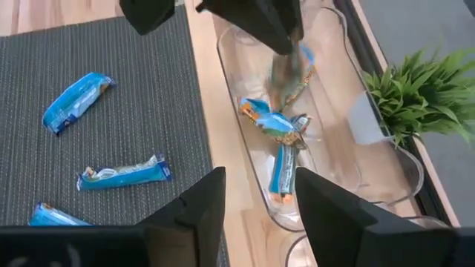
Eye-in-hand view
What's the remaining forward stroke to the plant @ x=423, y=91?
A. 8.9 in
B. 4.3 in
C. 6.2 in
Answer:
C. 6.2 in
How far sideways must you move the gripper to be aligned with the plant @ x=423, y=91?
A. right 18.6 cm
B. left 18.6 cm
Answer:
A. right 18.6 cm
